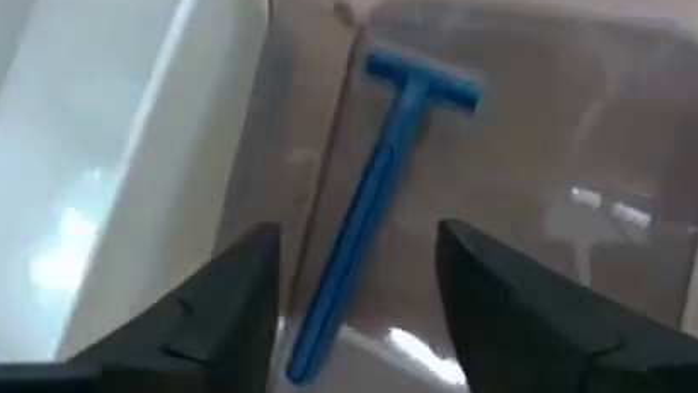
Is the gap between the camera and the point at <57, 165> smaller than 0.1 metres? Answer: no
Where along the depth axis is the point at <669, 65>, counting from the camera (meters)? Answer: approx. 0.174 metres
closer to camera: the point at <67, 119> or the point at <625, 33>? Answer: the point at <625, 33>
